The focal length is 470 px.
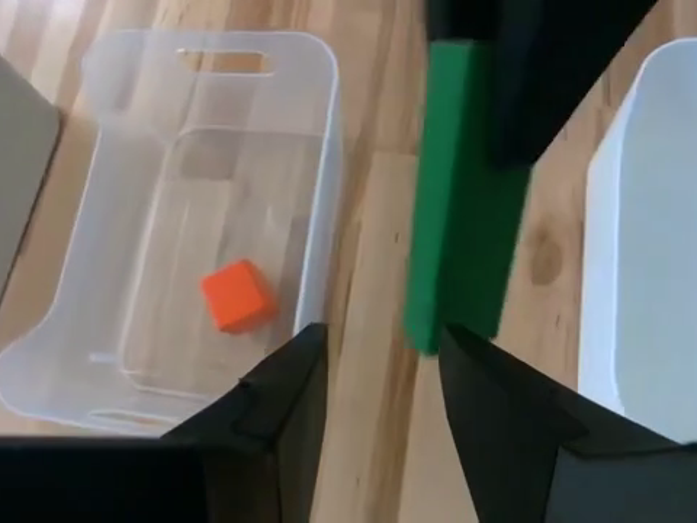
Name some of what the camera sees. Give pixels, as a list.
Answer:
- clear tray (159, 363)

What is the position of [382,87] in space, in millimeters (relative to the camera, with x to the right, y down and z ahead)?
(22, -114, 309)

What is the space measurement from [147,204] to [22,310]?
0.106m

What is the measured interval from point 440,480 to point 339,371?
7.9 cm

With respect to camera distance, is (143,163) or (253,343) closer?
(253,343)

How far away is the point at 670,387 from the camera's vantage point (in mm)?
241

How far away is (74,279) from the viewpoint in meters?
0.262

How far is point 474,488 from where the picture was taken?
0.086 metres

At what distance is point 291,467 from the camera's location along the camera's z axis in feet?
0.206

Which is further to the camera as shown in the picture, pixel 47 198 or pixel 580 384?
pixel 47 198

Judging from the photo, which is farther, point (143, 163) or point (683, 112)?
point (143, 163)

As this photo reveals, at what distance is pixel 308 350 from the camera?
3.47 inches

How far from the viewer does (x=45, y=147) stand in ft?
1.048

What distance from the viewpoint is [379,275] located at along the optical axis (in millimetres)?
278

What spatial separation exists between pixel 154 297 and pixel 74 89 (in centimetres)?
17.4

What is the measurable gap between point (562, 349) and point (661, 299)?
0.194ft

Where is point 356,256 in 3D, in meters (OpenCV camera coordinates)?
(0.005, -0.003, 0.283)

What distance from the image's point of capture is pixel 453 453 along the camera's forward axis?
250mm
